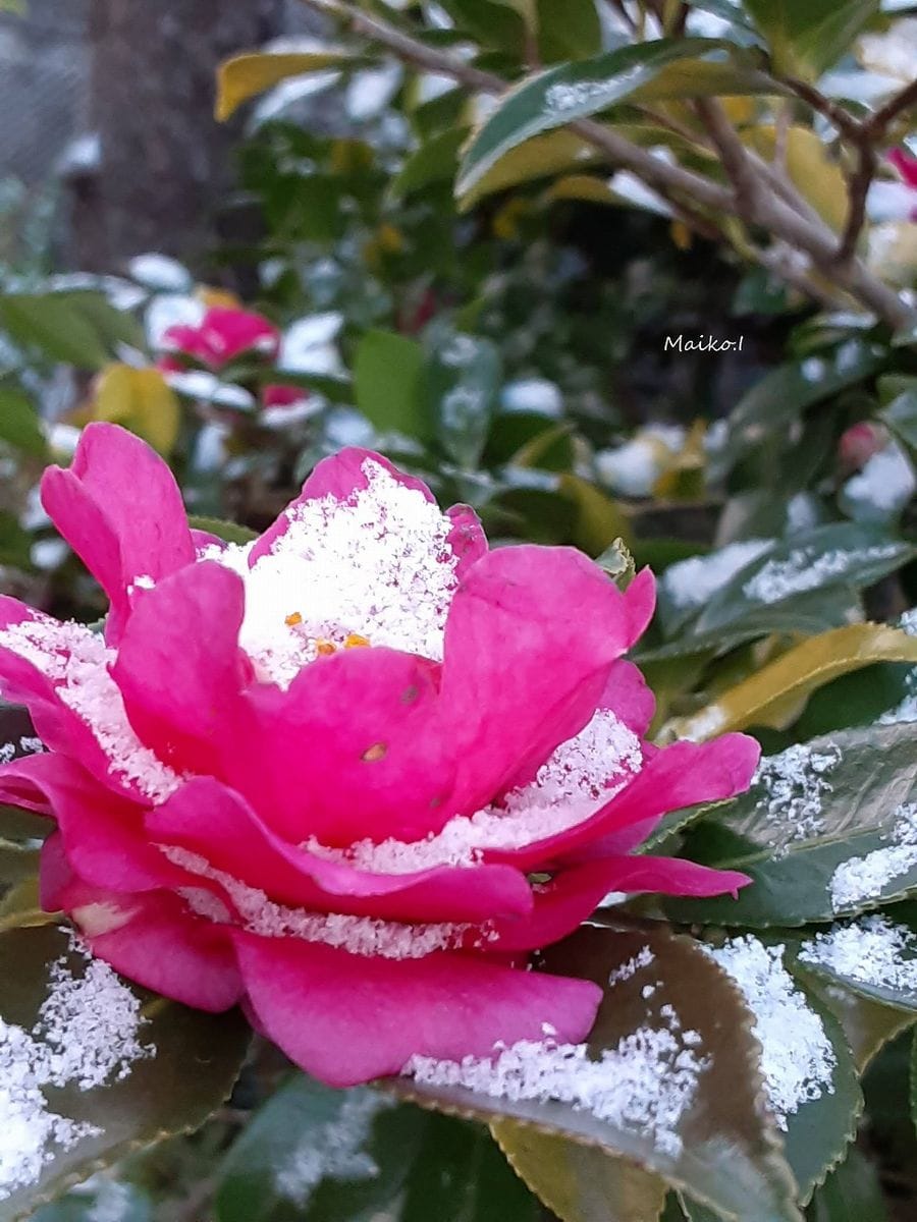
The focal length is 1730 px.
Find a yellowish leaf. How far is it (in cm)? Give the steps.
Location: (265, 73)
Opposite edges: (216, 91), (343, 51)
Span in pixels = sqrt((343 - 216)**2 + (91 - 51)**2) = 133 px
True span ~ 2.8 cm
Depth = focal length * true span / span in pixels = 1730 * 2.8 / 133 = 36.4 cm
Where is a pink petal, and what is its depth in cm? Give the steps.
Location: (322, 876)
Opposite edges: (146, 821), (524, 912)
Span in pixels = sqrt((524 - 146)**2 + (912 - 821)**2) = 389 px
True span ~ 4.2 cm
Depth = focal length * true span / span in pixels = 1730 * 4.2 / 389 = 18.7 cm
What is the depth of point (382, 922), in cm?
19.5
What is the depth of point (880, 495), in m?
0.332
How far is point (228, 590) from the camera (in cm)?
18.8
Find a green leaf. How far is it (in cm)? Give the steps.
Location: (569, 99)
Opposite edges: (459, 172), (713, 41)
Span in pixels = sqrt((713 - 459)**2 + (172 - 41)**2) = 286 px
True span ~ 4.3 cm
Depth = focal length * true span / span in pixels = 1730 * 4.3 / 286 = 26.0 cm
